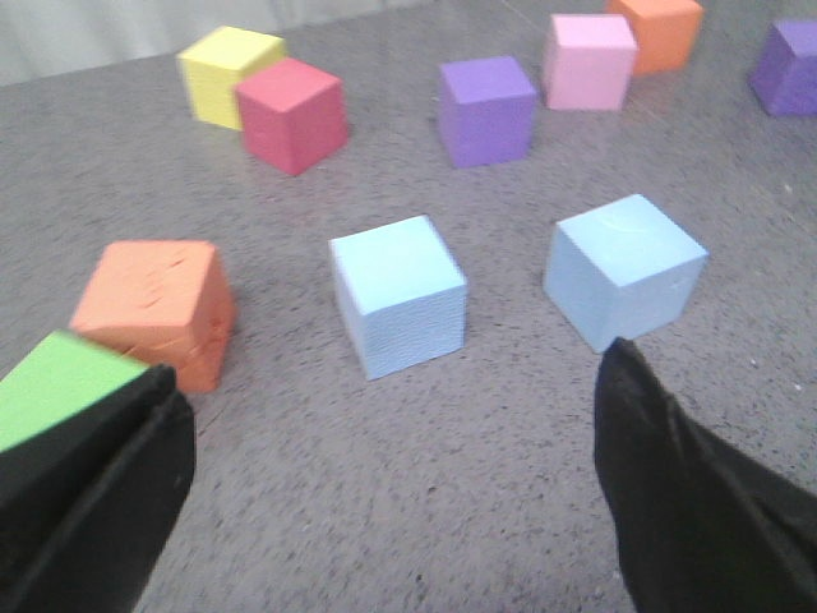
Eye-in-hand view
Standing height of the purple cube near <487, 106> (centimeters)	6.0
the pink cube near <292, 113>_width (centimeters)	8.0
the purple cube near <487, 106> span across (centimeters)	8.0
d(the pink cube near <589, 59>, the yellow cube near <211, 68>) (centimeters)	30.9
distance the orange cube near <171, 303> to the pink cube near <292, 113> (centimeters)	19.5
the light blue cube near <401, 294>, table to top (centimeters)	5.9
